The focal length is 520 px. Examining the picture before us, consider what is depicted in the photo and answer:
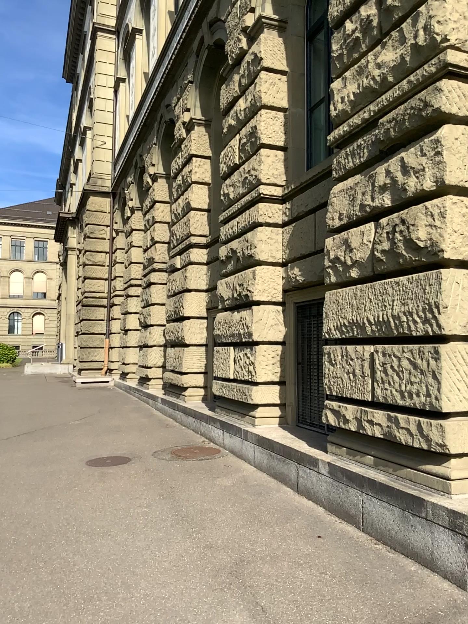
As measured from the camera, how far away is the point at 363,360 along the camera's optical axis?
421 centimetres

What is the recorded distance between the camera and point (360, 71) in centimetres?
464

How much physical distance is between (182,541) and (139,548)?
32 centimetres

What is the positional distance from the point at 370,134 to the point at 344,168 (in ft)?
1.42

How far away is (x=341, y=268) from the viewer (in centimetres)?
461

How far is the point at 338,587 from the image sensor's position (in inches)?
122

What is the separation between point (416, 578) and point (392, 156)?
2992 mm

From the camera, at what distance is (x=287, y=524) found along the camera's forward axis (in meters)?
3.99

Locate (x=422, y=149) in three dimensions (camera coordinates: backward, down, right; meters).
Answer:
(-3.77, -1.14, 1.37)

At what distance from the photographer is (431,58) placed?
377 centimetres

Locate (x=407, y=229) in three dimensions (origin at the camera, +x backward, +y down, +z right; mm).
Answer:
(-3787, -555, 1269)

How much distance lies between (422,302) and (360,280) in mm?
786

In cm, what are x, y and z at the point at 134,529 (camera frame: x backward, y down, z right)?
(-390, 168, -74)

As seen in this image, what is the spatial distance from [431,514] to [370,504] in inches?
24.3

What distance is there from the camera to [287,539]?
375cm

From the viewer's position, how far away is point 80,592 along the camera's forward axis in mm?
3039

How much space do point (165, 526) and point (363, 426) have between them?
5.71ft

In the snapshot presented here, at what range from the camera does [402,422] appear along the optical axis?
377 centimetres
